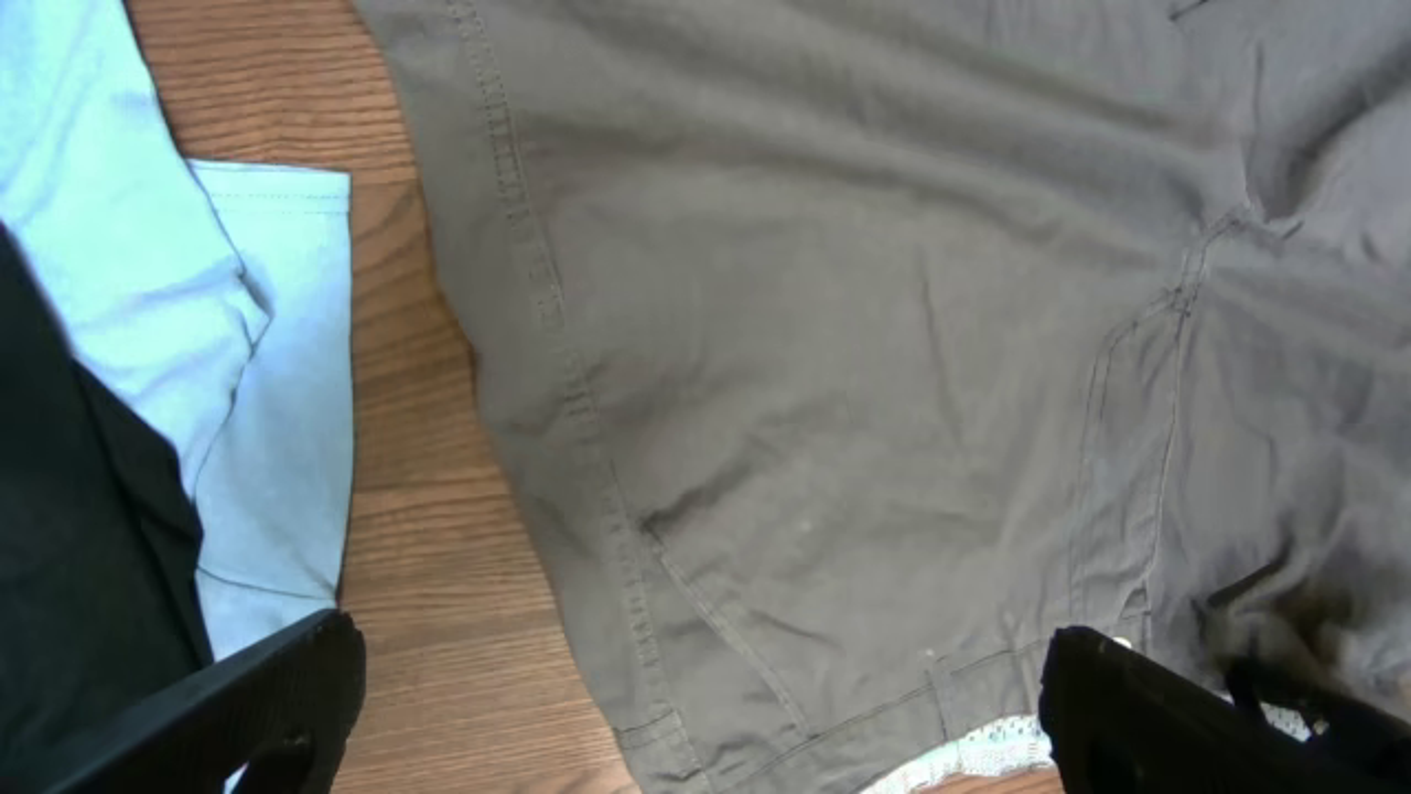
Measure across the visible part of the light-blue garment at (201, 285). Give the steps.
True size ~ 11.2 cm
Opposite edges: (74, 349), (344, 214)
Size in pixels = sqrt((344 - 74)**2 + (349 - 214)**2) = 302 px
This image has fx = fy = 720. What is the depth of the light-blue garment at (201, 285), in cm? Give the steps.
Distance from the camera = focal length * true size / size in pixels = 720 * 11.2 / 302 = 26.7 cm
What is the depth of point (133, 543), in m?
0.27
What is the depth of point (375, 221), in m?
0.28
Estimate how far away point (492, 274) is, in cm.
29.5
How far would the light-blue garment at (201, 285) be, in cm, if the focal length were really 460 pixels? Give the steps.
Distance from the camera = focal length * true size / size in pixels = 460 * 11.2 / 302 = 17.1 cm
